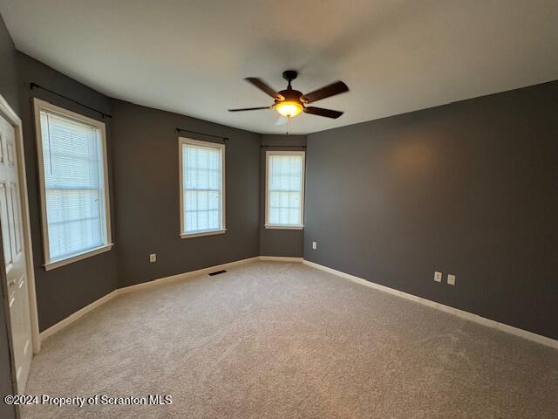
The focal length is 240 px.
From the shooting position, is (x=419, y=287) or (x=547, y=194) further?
(x=419, y=287)

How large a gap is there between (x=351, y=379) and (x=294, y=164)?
3607 millimetres

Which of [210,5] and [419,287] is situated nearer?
[210,5]

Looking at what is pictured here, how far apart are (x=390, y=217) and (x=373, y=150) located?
3.46ft

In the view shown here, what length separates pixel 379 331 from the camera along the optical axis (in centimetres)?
250

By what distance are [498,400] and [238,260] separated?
3726mm

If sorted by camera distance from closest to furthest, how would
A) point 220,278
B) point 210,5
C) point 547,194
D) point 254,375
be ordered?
point 210,5 → point 254,375 → point 547,194 → point 220,278

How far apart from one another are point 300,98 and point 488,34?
52.3 inches

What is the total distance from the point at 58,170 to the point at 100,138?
26.5 inches

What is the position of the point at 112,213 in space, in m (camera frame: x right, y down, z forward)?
(-2.18, 0.05, 3.08)

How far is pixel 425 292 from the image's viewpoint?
3.14 metres

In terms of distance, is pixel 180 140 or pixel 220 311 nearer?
pixel 220 311

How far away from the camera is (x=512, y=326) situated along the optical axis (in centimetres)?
252

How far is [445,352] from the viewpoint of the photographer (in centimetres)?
218

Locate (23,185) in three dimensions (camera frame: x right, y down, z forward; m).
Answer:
(-2.10, -0.20, 1.94)

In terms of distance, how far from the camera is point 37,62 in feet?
7.00

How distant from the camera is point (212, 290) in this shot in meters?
3.41

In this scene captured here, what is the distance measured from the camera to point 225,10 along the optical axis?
1.46m

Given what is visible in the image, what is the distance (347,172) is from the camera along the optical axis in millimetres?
3973

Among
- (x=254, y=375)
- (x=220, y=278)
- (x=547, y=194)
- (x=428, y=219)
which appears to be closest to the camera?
(x=254, y=375)

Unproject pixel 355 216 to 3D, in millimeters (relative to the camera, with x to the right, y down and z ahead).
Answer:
(1259, 108, 3891)

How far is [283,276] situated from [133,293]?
2.22m

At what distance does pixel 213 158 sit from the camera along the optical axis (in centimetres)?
409
